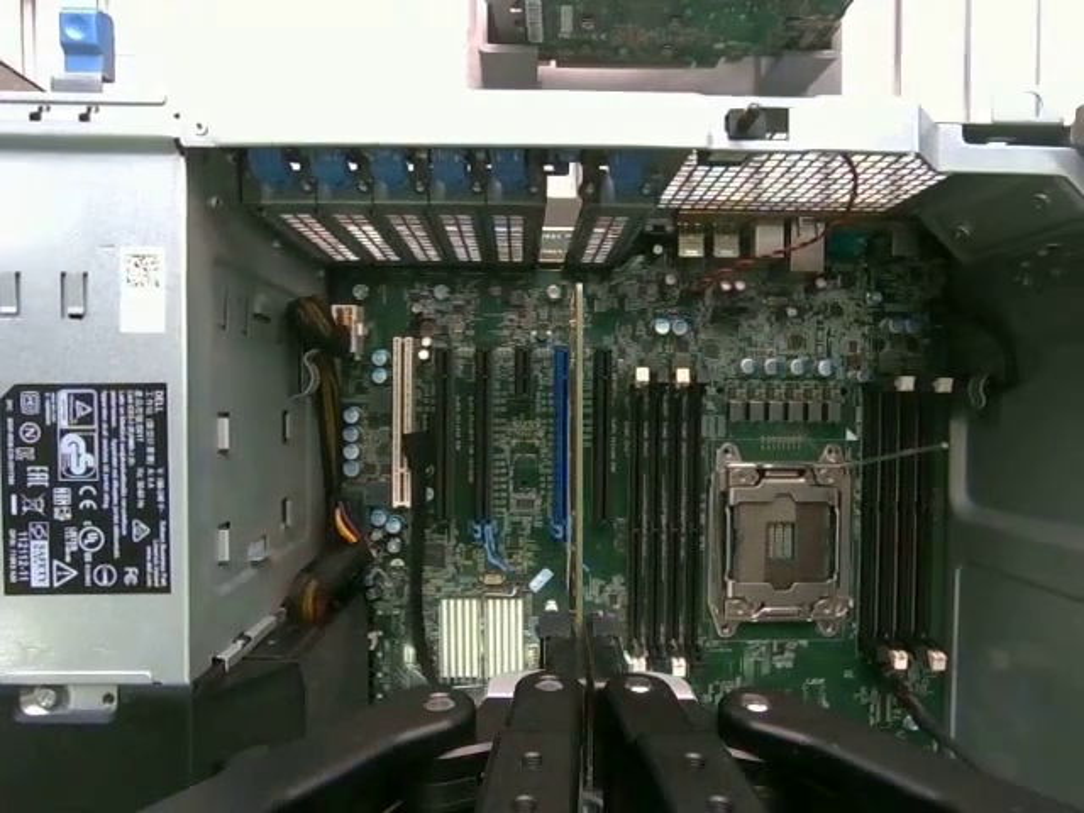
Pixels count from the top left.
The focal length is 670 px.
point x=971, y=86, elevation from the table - 0 mm.
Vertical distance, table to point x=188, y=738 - 139 mm.
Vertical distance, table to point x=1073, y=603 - 75 mm.
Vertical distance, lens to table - 350 mm.
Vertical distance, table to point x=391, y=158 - 132 mm.
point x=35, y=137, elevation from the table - 154 mm.
